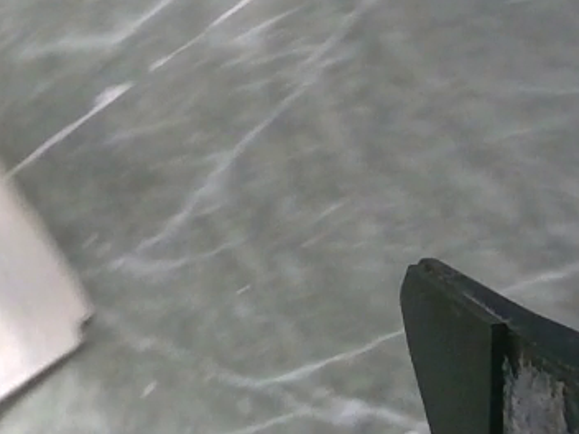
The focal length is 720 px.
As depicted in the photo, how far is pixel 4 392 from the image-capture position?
0.39 meters

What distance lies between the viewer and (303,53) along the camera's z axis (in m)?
0.42

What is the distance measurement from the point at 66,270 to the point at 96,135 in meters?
0.09

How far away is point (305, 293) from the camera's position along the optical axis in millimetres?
391

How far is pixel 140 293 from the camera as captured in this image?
405mm

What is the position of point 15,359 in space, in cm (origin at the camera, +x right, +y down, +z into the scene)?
(-15.4, 8.0, 39.1)

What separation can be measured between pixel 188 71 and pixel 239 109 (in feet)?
0.14

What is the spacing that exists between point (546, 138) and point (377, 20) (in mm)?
116

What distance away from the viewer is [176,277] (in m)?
0.40

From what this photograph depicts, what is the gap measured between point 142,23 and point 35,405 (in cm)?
24.0

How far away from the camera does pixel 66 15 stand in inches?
17.82

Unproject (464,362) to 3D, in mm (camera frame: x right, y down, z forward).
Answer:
(27, 22, 115)

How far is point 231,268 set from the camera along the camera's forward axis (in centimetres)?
40.0

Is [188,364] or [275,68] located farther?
[275,68]

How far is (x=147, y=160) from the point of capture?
42.2cm

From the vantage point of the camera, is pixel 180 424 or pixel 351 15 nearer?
pixel 180 424

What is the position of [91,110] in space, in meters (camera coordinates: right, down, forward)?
(-0.125, -0.066, 0.435)

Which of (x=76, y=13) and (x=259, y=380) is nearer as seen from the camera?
(x=259, y=380)

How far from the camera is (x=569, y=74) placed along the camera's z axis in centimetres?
39.6

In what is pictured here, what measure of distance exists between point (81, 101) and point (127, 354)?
160 millimetres

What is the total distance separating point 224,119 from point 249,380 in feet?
0.49
